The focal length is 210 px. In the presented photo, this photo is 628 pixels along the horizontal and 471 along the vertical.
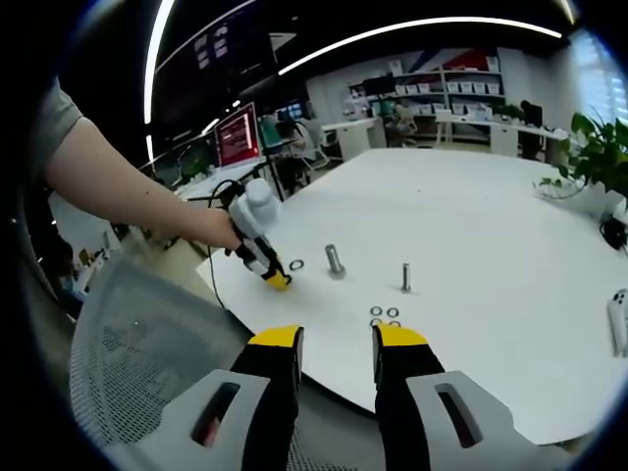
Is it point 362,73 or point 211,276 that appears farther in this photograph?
point 362,73

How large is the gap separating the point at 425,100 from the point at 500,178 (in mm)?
4994

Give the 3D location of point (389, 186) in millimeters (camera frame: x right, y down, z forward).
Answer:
(207, -168, 692)

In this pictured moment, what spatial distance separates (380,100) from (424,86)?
180.5 cm

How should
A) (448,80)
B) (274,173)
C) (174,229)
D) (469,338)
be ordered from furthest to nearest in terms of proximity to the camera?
(448,80) > (274,173) > (174,229) > (469,338)

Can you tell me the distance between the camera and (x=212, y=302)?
41.7cm

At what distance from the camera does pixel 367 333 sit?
0.28 m

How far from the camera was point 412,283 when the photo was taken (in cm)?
33.4

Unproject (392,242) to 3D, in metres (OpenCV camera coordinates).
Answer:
(0.136, 0.017, 0.441)

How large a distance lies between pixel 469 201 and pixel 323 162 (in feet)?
7.91

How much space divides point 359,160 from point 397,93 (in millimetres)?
4927

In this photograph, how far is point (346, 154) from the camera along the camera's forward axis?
3658 mm

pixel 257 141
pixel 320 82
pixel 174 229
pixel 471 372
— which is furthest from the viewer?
pixel 320 82

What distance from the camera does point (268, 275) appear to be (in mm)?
348

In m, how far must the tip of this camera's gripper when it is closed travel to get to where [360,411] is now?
0.17

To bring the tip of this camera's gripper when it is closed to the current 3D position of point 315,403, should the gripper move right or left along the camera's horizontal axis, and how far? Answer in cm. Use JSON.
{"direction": "left", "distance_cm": 3.0}

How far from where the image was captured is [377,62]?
4.00m

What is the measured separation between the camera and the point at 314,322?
32.1cm

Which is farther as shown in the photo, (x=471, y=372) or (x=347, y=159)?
(x=347, y=159)

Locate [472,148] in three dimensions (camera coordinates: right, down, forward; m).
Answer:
(2.946, -1.788, 3.275)

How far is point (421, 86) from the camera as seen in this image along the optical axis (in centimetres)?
385.9

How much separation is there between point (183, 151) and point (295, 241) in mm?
5553

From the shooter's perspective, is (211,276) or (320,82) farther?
(320,82)

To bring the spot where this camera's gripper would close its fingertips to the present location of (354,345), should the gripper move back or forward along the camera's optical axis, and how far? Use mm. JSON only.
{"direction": "forward", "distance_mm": 140}

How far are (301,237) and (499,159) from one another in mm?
1007

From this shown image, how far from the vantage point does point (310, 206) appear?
27.80 inches

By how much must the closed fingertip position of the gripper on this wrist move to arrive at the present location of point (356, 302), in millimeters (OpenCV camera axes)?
(34, 58, 206)
